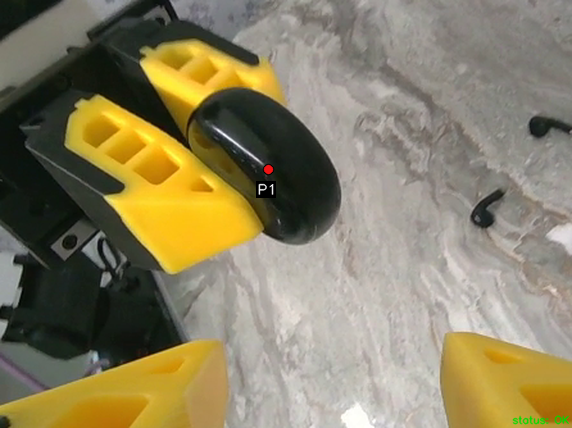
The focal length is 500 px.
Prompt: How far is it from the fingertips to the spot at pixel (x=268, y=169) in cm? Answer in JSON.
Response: {"result_cm": 5}

